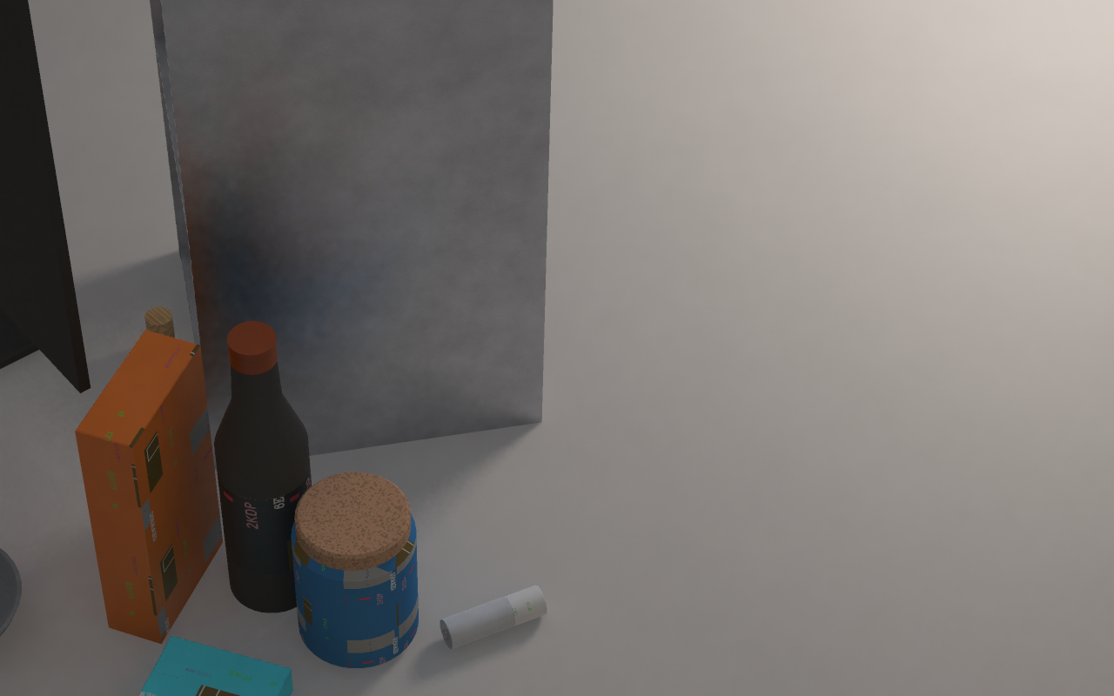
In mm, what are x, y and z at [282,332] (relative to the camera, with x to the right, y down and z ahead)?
(-186, -10, 1647)

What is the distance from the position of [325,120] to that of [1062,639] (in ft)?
1.975

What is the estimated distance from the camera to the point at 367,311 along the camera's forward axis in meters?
1.650

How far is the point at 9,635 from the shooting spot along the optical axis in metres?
1.618

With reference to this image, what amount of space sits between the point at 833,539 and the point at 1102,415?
0.242 m

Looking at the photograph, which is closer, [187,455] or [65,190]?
[187,455]

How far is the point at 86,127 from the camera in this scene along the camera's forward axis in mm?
1988

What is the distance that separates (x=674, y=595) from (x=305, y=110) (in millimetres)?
419

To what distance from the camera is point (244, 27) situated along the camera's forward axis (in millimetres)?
1462

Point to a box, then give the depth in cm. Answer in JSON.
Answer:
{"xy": [150, 485], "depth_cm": 152.3}

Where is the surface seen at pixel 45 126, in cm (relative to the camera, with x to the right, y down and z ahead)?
(-30.1, -13.1, 143.4)

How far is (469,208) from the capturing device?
5.263ft

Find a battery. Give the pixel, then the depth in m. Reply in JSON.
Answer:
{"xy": [493, 617], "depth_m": 1.614}

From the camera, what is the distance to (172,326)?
1.792m

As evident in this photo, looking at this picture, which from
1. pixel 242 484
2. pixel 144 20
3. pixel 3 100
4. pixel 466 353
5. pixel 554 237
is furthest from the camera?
pixel 144 20

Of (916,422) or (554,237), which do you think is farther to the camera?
(554,237)

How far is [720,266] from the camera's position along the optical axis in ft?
6.194

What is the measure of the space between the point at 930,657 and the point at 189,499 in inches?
19.79

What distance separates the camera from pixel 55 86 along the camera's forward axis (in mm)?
2025
